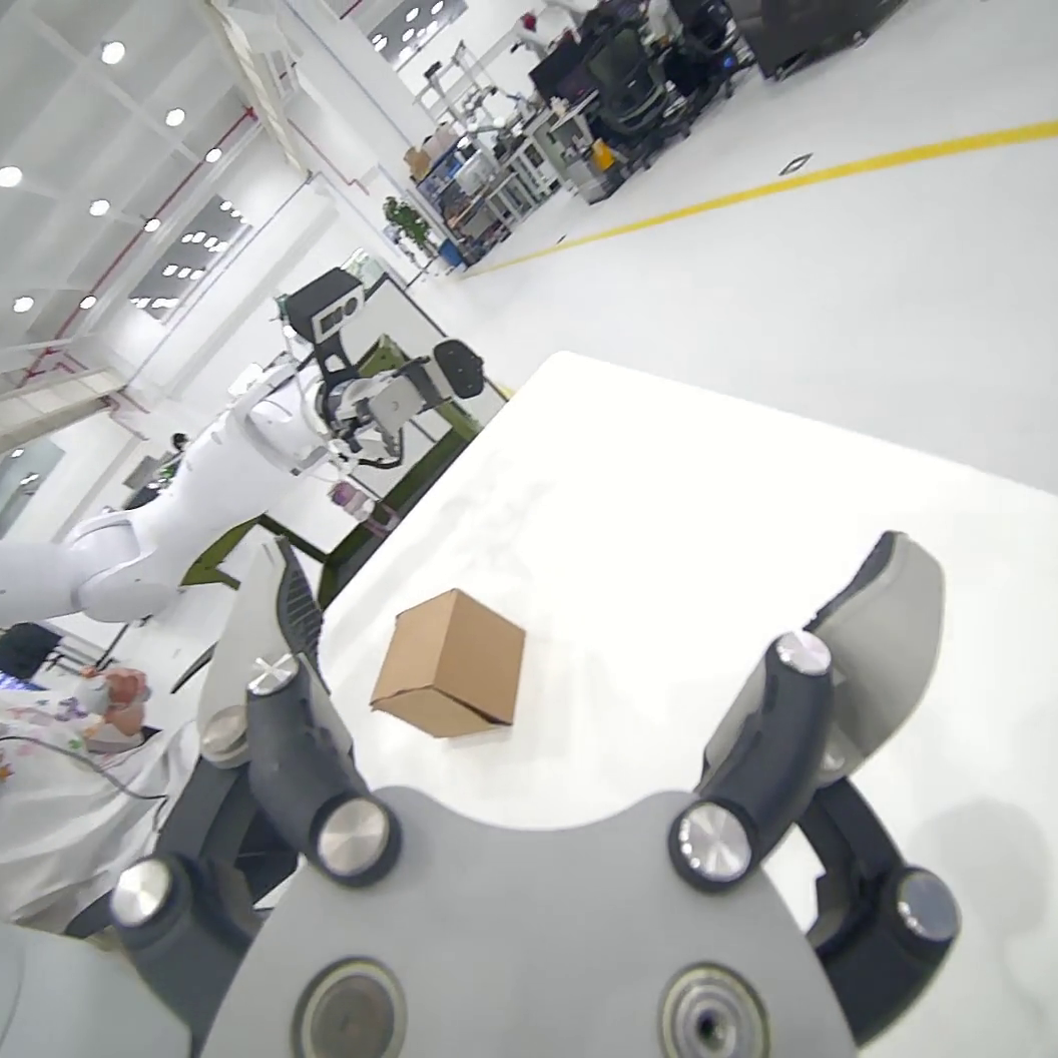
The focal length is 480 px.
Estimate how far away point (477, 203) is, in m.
4.376
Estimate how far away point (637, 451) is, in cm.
45.8
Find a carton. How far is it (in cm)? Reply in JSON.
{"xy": [449, 676], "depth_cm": 33.8}
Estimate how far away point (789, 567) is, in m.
0.281
